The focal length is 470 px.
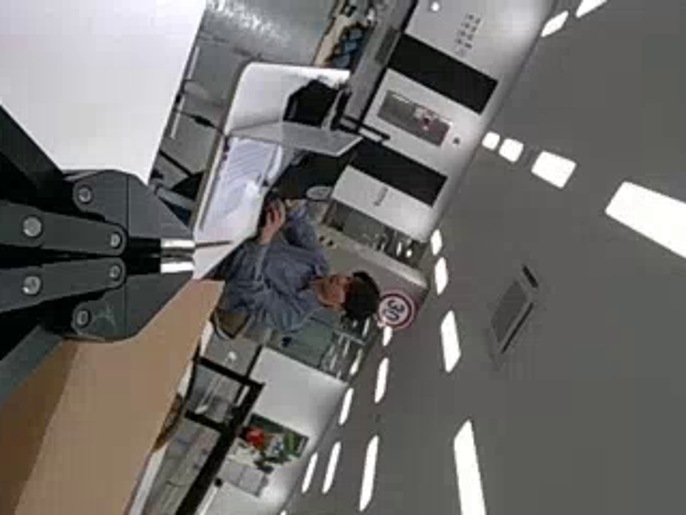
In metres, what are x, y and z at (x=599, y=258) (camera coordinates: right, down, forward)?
(1.851, 0.008, 3.202)

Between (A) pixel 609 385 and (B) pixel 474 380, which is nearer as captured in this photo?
(A) pixel 609 385

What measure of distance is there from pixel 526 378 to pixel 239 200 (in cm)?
297.5

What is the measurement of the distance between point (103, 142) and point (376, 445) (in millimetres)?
7055

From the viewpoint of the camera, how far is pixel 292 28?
348.6 cm

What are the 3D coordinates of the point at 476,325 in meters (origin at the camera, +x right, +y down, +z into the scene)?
(1.489, 0.749, 5.044)

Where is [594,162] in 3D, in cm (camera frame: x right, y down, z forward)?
(224.0, -85.1, 393.8)

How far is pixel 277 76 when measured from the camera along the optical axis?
1160mm

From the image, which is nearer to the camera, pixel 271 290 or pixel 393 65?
pixel 271 290

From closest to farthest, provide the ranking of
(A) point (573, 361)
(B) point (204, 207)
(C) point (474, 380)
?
(B) point (204, 207) → (A) point (573, 361) → (C) point (474, 380)

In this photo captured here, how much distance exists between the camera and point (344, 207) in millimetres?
10133

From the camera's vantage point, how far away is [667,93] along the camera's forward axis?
324.8 centimetres

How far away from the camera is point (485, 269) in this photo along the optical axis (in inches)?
217.79

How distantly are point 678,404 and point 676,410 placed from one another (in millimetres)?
32

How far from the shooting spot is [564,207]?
411.9 cm

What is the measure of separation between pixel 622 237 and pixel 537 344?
1059 mm

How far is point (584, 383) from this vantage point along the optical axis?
9.109 feet

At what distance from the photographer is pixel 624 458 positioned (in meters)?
2.212

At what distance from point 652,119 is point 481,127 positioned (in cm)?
588.8

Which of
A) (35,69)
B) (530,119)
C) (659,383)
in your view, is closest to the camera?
(35,69)

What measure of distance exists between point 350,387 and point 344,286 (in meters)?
9.294

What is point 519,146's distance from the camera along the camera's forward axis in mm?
6410

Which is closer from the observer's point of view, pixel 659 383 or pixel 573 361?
pixel 659 383
